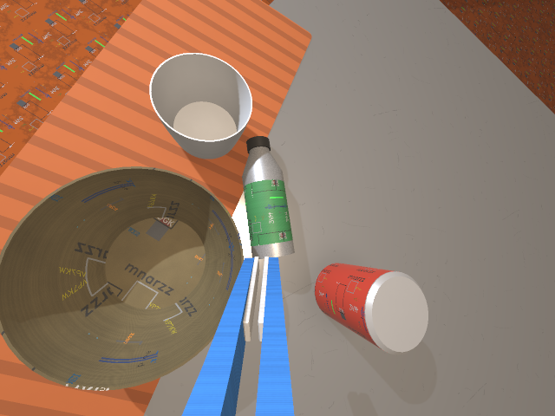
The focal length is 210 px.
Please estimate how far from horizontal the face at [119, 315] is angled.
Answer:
Roughly 59°
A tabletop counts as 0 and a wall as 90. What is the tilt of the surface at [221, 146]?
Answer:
Roughly 84°
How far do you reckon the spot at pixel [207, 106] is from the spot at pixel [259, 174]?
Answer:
Roughly 13 cm
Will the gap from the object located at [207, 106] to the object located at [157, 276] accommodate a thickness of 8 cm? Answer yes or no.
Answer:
No
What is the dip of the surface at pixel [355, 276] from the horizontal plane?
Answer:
Roughly 90°
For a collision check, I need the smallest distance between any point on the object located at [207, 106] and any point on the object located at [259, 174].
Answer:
Roughly 1 cm
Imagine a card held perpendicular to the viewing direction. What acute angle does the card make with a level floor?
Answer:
Roughly 19°
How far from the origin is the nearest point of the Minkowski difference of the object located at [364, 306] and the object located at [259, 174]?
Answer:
Roughly 6 cm
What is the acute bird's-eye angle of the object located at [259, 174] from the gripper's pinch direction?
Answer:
Roughly 82°
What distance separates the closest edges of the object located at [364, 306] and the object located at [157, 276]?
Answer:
Roughly 11 cm
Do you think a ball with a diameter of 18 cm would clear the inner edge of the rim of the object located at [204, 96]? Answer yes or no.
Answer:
No
